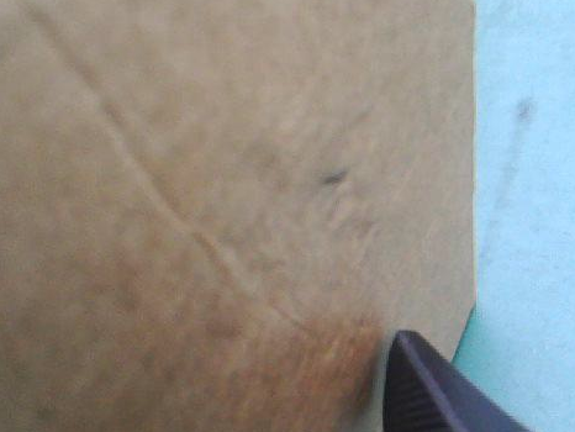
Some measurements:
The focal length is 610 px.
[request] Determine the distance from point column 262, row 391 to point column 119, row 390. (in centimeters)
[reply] approx 2.9 centimeters
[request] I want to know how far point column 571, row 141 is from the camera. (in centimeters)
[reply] Maybe 22.0 centimeters.
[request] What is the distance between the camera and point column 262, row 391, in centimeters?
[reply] 8.8 centimeters from the camera.
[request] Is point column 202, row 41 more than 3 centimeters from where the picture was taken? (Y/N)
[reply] Y.
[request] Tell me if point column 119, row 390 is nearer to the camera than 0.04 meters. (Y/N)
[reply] N.
